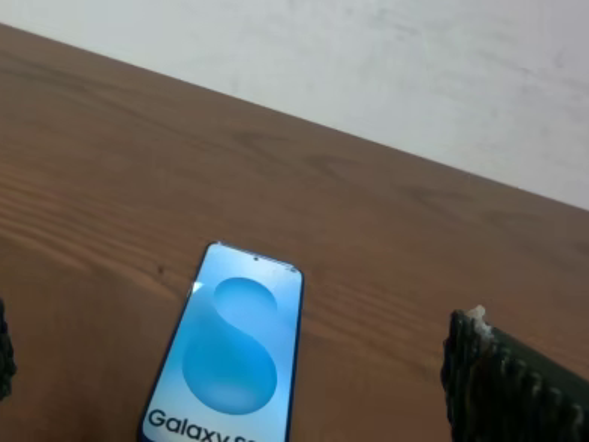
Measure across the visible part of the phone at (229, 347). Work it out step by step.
True size: about 7.6 cm
Edges: (171, 341), (295, 355)
Size in the image = sqrt((295 - 171)^2 + (355 - 341)^2) = 125 px
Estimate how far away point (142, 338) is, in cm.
28.8
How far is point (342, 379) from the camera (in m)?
0.302
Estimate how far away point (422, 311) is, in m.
0.373
